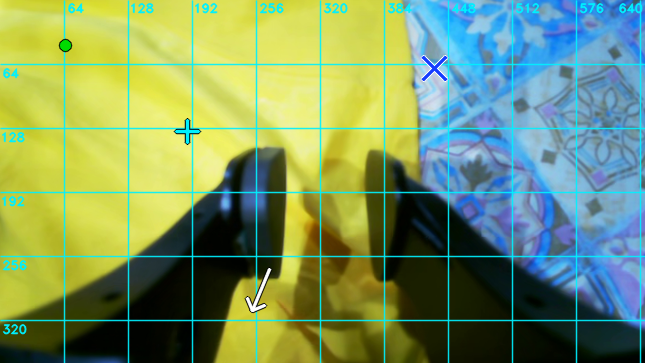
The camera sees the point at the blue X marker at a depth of 183 mm.
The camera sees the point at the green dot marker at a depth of 202 mm.
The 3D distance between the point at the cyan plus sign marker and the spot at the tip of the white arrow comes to 110 mm.
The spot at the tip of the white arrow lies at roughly 162 mm from the camera.
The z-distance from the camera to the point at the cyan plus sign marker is 184 mm.
